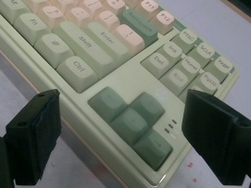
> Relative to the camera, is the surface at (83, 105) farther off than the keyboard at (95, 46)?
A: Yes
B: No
B
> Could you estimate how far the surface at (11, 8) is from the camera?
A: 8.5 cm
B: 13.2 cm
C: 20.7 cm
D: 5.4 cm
B
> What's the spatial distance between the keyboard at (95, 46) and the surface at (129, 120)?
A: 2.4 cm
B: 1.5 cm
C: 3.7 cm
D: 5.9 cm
D
